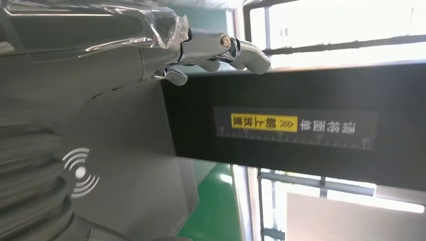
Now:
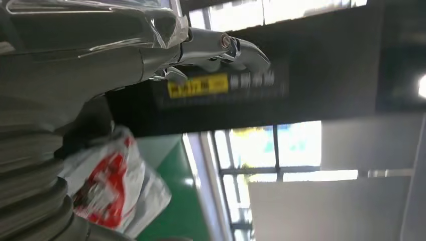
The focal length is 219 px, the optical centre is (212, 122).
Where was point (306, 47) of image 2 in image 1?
[406, 102]
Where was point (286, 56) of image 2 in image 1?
[375, 108]
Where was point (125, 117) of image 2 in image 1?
[183, 137]
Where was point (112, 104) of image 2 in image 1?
[172, 122]
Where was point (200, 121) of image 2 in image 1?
[258, 157]
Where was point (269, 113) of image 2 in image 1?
[340, 165]
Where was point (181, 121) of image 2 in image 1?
[238, 152]
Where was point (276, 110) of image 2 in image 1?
[349, 164]
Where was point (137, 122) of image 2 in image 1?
[194, 144]
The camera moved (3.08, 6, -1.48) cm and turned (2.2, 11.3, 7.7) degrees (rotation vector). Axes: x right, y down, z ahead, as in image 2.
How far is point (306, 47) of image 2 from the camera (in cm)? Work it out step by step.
Same point in image 1: (406, 102)
Lens distortion: small
Without the rotation = (406, 102) rotated by (-2.2, -11.3, -7.7) degrees = (336, 93)
Shift in y = 93 - 47 = 46 px
Pixels from centre = 93 - 122 = -29 px
Depth = (focal length · move down - pixels from centre · move ahead) / shift = (219 · 6 - (-29) · (-1.48)) / 46 = (1314 - 42.92) / 46 = 1271.08 / 46 = 27.6 cm
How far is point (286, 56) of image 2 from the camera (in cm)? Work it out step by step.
Same point in image 1: (375, 108)
Lens distortion: small
Without the rotation = (375, 108) rotated by (-2.2, -11.3, -7.7) degrees = (313, 101)
Shift in y = 101 - 56 = 45 px
Pixels from centre = 101 - 122 = -21 px
Depth = (focal length · move down - pixels from centre · move ahead) / shift = (219 · 6 - (-21) · (-1.48)) / 45 = (1314 - 31.08) / 45 = 1282.92 / 45 = 28.5 cm
